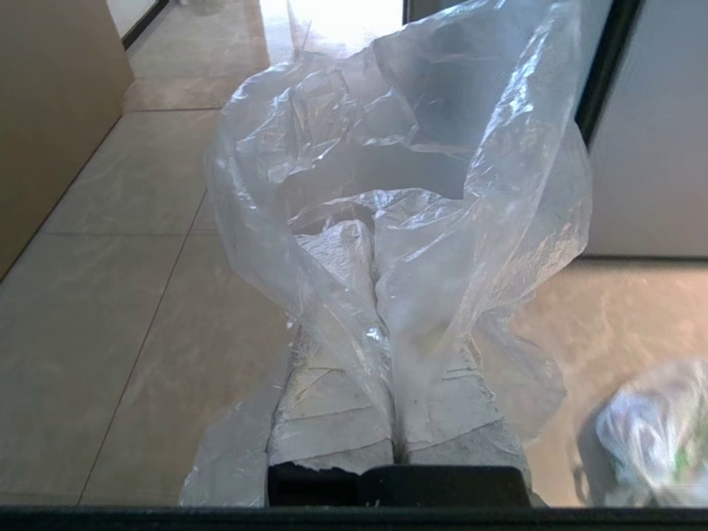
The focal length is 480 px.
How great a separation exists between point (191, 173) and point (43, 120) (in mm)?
387

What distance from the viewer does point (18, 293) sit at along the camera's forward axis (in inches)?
40.37

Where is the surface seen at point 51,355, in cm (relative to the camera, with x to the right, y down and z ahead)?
(-60.1, 17.8, 91.0)

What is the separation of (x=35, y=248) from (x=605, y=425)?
126.1 centimetres

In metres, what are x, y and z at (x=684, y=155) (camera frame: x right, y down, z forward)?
(0.569, -0.189, 0.853)

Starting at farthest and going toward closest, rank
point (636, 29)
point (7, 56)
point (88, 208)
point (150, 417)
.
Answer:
point (88, 208)
point (7, 56)
point (150, 417)
point (636, 29)

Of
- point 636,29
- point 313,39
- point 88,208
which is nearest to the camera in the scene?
point 636,29

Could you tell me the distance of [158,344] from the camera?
923mm

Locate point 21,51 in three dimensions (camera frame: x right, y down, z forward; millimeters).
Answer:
(-807, -517, 1106)

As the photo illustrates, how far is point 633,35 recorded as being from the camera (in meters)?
0.714

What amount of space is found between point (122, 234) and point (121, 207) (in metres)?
0.115

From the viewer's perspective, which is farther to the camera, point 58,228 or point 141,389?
point 58,228

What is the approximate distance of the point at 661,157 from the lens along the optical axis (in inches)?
33.69

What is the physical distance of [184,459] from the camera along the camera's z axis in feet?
2.505

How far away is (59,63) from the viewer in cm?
124.9

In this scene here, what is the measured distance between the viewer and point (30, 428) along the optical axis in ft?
2.639

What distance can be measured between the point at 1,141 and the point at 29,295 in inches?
14.32

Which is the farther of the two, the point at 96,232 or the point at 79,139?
the point at 79,139

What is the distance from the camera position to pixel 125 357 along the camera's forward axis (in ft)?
2.968

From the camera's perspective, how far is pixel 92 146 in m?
1.401

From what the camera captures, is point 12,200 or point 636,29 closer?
point 636,29

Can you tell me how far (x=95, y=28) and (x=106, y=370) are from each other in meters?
1.128

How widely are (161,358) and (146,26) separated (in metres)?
1.886
